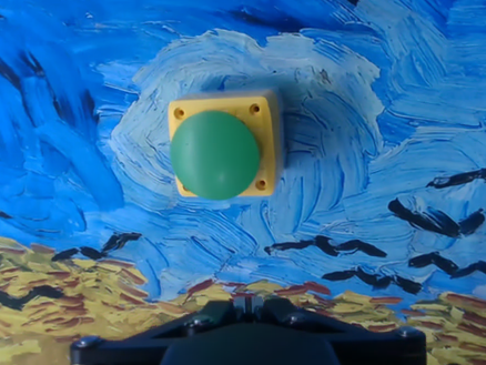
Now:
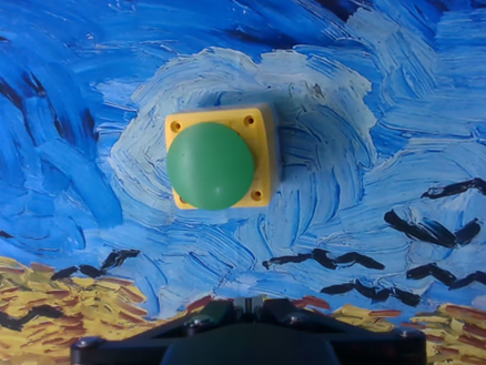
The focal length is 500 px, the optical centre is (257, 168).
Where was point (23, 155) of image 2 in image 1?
[22, 136]
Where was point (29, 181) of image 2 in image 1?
[28, 162]
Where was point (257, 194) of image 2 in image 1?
[262, 183]
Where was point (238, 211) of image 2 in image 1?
[241, 198]
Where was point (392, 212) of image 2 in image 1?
[396, 201]
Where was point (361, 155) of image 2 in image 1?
[367, 143]
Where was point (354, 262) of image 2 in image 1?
[356, 249]
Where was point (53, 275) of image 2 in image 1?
[54, 256]
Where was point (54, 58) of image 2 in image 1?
[53, 37]
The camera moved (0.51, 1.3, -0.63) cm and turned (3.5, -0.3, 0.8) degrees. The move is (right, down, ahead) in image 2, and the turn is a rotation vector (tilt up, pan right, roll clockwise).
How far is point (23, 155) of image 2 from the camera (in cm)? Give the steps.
Match in image 1: (22, 136)
Lens distortion: small
Corrected for the turn = (22, 136) rotated by (-3.5, 0.3, -0.8) degrees = (25, 170)
Shift in y = 170 − 155 = 15 px
Pixels from centre = 170 − 168 = 2 px
Depth = (focal length × move down − pixels from centre × move ahead) / shift = (500 × 1.3 − 2 × (-0.63)) / 15 = (650 − (-1.26)) / 15 = 651.26 / 15 = 43.4 cm
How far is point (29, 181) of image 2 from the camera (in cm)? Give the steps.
Match in image 1: (28, 162)
Lens distortion: small
Corrected for the turn = (28, 162) rotated by (-3.5, 0.3, -0.8) degrees = (31, 196)
Shift in y = 196 − 181 = 15 px
Pixels from centre = 196 − 168 = 28 px
Depth = (focal length × move down − pixels from centre × move ahead) / shift = (500 × 1.3 − 28 × (-0.63)) / 15 = (650 − (-17.64)) / 15 = 667.64 / 15 = 44.5 cm
